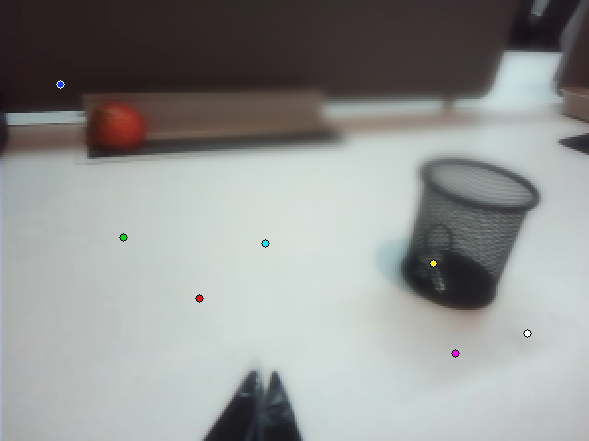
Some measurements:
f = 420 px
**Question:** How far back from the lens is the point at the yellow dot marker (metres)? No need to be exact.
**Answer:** 0.34 m

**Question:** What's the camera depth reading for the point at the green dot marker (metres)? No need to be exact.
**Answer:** 0.39 m

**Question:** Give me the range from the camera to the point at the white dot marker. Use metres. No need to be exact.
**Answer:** 0.32 m

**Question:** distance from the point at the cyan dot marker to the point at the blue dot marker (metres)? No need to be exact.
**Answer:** 0.41 m

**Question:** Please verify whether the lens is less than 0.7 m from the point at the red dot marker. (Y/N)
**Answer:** Y

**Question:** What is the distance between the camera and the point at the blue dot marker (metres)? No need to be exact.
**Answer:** 0.59 m

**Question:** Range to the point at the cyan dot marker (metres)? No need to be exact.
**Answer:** 0.40 m

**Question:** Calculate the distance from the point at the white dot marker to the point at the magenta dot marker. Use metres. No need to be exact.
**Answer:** 0.07 m

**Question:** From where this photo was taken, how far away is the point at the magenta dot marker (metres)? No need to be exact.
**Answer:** 0.30 m

